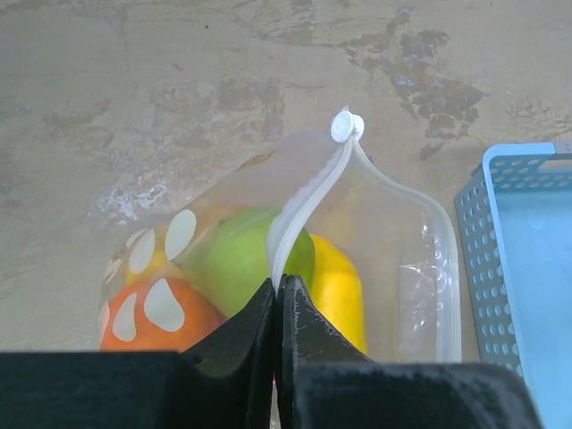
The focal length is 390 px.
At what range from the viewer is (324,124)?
0.41 m

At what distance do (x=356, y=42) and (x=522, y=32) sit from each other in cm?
20.6

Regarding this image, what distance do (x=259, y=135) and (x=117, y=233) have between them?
17.3cm

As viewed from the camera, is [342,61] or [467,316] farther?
[342,61]

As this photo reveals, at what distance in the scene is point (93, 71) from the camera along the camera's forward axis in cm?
43.7

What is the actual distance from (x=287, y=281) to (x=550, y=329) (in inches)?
13.29

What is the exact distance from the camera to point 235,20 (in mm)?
458

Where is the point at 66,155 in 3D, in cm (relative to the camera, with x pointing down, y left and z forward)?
(-6.1, 22.6, 40.6)

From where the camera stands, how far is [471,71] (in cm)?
43.3

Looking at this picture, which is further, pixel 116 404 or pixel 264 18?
pixel 264 18

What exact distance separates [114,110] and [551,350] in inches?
19.62

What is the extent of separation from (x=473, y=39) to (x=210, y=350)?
1.643 feet

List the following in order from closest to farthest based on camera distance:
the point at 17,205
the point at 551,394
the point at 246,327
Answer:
1. the point at 246,327
2. the point at 551,394
3. the point at 17,205

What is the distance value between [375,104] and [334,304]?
257 mm

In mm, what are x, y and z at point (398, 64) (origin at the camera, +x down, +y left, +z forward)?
(-173, -130, 437)

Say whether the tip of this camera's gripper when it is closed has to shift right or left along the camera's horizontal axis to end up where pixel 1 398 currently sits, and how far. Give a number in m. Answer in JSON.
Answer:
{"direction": "left", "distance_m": 0.022}

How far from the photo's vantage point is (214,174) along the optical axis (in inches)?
15.66

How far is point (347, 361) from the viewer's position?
2.84 inches

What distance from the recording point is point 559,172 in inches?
13.39

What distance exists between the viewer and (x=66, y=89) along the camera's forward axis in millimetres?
430

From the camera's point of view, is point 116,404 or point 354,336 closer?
point 116,404

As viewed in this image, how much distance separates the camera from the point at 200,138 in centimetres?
41.0

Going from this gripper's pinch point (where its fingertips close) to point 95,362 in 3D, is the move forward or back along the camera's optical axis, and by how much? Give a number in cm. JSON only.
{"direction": "back", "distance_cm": 11.4}

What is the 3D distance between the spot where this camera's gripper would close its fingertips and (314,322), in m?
0.05

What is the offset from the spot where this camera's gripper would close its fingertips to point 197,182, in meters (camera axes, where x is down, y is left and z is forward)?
(-0.058, 0.089, 0.247)

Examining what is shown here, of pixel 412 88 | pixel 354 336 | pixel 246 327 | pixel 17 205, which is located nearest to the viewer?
pixel 246 327

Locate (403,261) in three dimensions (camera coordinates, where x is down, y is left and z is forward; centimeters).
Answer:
(4.5, -11.4, 36.5)
